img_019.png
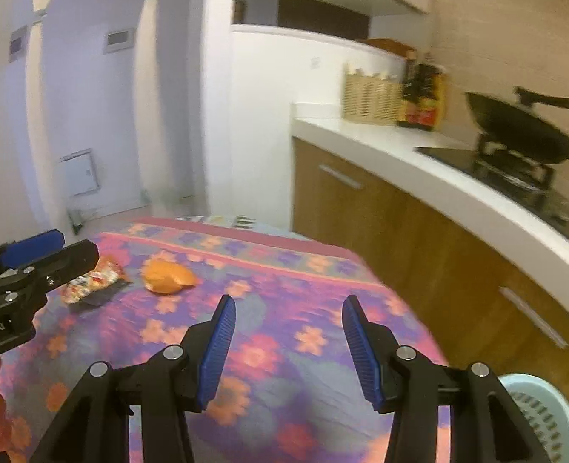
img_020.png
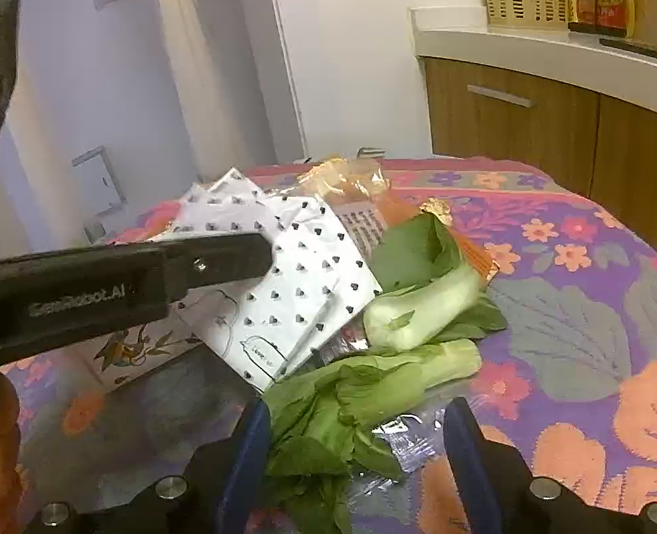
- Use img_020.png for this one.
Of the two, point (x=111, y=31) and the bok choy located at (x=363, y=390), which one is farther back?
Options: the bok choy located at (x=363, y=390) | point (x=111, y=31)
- point (x=111, y=31)
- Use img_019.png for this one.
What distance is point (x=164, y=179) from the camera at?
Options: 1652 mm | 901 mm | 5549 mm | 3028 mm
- 901 mm
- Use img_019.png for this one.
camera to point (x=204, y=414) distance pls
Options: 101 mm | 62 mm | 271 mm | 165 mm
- 165 mm
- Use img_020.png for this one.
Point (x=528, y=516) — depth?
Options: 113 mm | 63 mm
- 63 mm
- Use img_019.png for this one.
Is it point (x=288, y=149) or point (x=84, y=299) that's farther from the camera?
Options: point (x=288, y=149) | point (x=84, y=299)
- point (x=288, y=149)
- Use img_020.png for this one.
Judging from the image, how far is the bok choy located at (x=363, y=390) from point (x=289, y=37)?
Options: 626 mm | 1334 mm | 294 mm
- 626 mm
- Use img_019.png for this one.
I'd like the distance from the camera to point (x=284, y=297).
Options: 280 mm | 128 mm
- 280 mm
